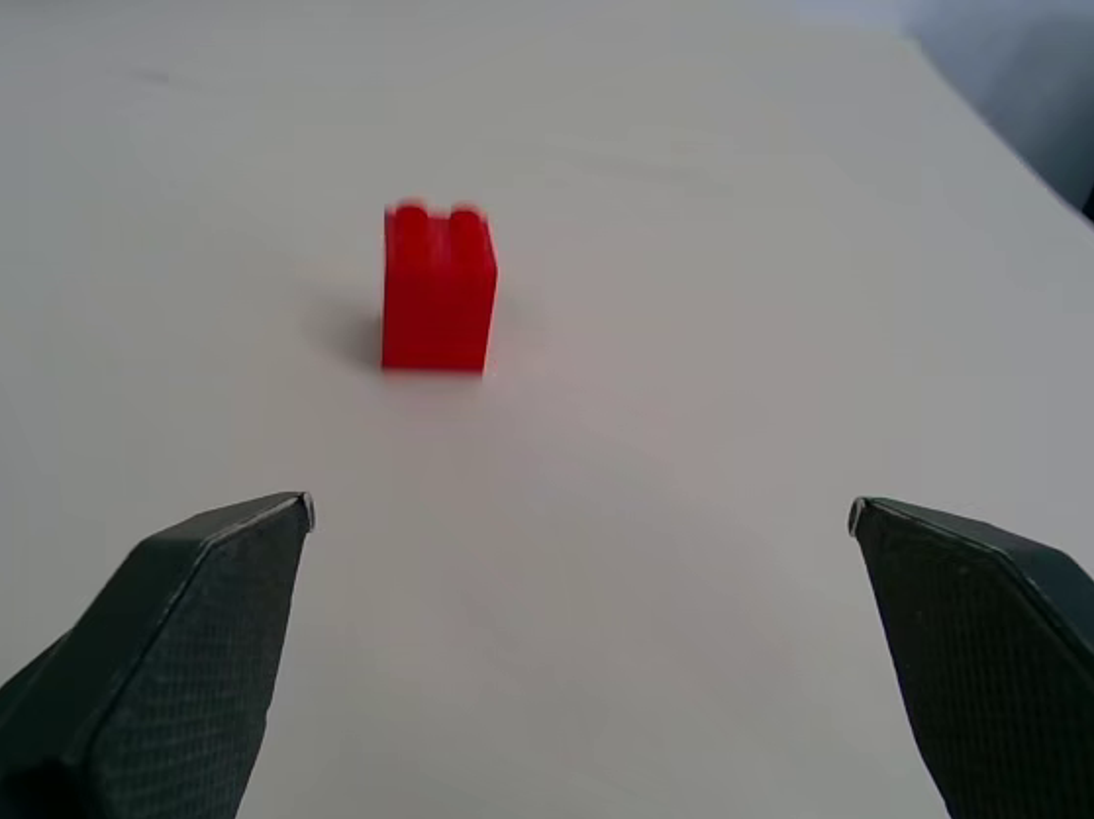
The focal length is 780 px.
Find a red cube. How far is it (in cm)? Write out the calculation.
Pixel: (438, 255)
Endpoints: (438, 368), (441, 216)
Size in the image = √((441 − 438)² + (368 − 216)²) = 152 px
Actual size ≈ 4.6 cm
Distance = focal length × actual size ÷ size in the image = 780 × 4.6 ÷ 152 = 23.6 cm
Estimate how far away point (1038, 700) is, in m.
0.065
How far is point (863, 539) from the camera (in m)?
0.098
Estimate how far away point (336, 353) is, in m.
0.251
